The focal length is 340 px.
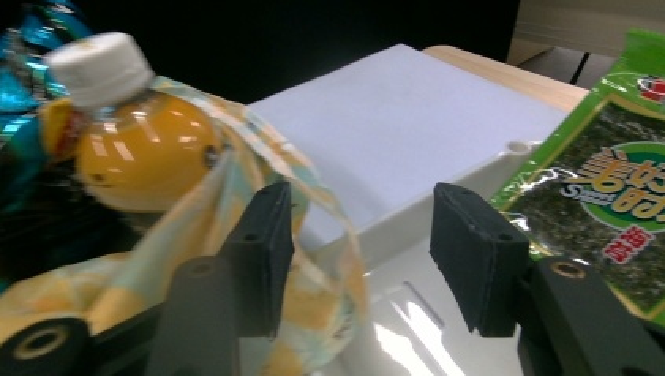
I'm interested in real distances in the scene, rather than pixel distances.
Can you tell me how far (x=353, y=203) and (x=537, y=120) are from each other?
0.187 metres

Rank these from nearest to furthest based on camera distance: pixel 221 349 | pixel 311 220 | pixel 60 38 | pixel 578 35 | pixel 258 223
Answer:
pixel 221 349
pixel 258 223
pixel 60 38
pixel 311 220
pixel 578 35

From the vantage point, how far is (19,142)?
0.138m

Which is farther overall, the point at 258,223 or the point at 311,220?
the point at 311,220

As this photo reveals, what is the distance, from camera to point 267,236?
0.238 feet

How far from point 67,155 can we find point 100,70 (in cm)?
5.1

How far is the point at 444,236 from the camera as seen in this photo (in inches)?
3.78

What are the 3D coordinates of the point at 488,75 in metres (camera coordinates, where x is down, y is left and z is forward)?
(-0.143, -0.198, 0.432)

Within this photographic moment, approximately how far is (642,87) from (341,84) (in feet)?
1.022

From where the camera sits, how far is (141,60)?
0.129 metres

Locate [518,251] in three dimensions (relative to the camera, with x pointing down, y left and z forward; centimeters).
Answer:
(1.4, -4.0, 7.2)

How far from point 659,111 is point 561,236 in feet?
0.267

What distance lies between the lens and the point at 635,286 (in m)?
0.157

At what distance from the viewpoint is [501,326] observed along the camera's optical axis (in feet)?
0.253

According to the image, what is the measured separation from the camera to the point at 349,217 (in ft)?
0.875

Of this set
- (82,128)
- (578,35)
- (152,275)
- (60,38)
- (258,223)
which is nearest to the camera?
(258,223)

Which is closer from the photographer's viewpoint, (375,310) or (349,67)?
(375,310)

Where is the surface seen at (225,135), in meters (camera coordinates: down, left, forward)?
(-0.024, 0.049, 0.158)

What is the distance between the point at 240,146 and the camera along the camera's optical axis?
0.527ft

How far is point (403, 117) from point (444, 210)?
276 mm

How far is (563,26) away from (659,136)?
1.463 meters

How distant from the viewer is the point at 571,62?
1.673m

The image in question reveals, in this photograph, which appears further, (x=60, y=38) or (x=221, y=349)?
(x=60, y=38)
